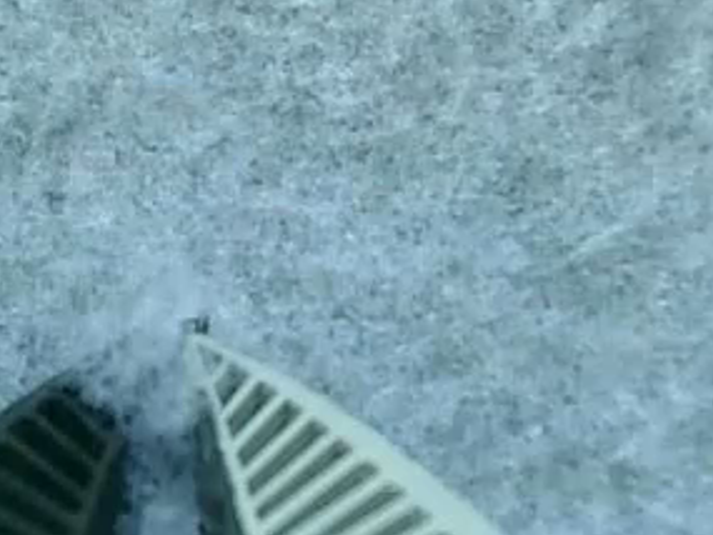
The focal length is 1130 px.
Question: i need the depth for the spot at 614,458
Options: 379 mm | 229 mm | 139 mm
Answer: 139 mm

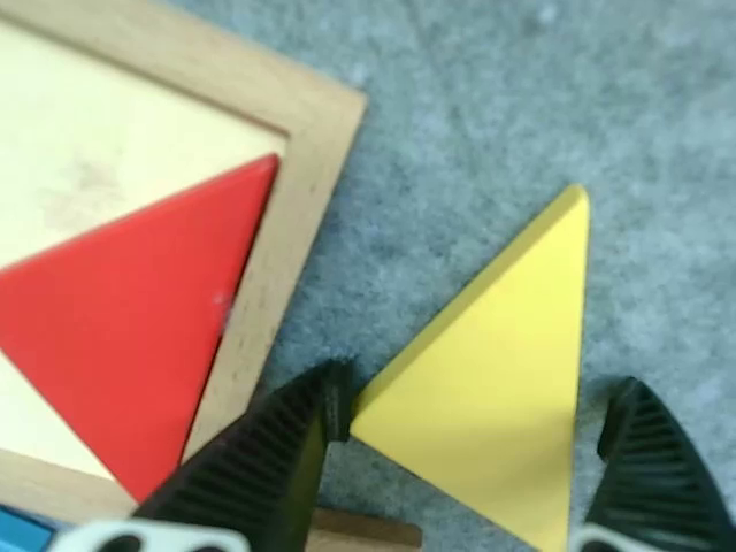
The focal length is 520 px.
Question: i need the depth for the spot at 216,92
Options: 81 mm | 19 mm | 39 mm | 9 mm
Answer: 81 mm

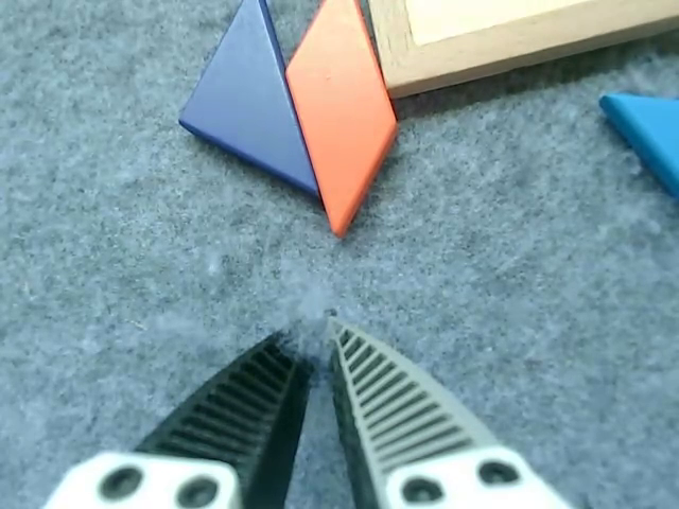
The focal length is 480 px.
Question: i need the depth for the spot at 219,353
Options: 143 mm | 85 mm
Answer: 143 mm

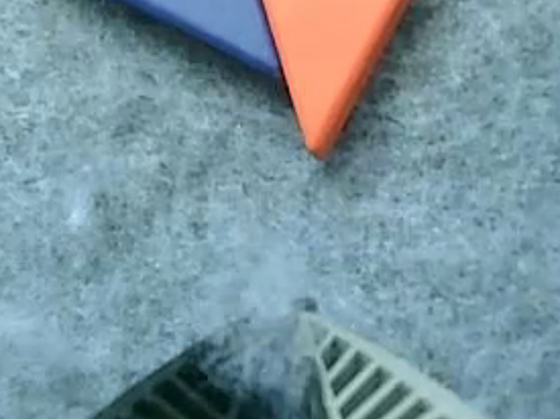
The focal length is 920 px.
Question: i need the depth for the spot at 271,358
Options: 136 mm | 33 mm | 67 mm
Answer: 136 mm

